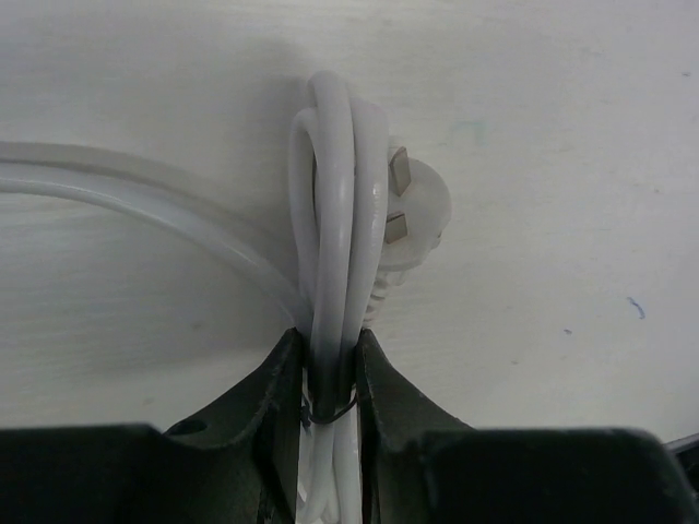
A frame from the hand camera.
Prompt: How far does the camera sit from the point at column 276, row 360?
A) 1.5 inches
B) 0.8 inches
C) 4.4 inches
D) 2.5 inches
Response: C) 4.4 inches

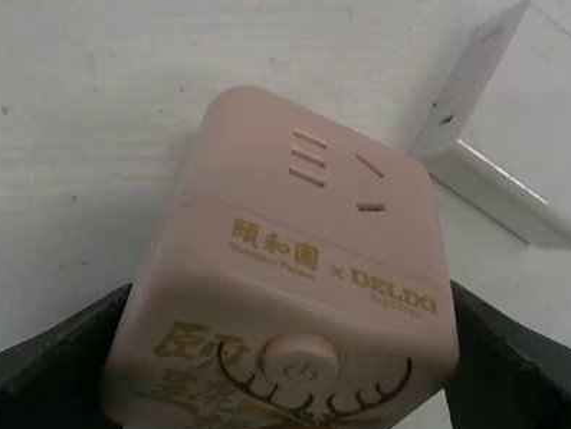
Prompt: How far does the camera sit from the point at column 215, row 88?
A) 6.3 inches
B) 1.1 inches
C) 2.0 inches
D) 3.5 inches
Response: A) 6.3 inches

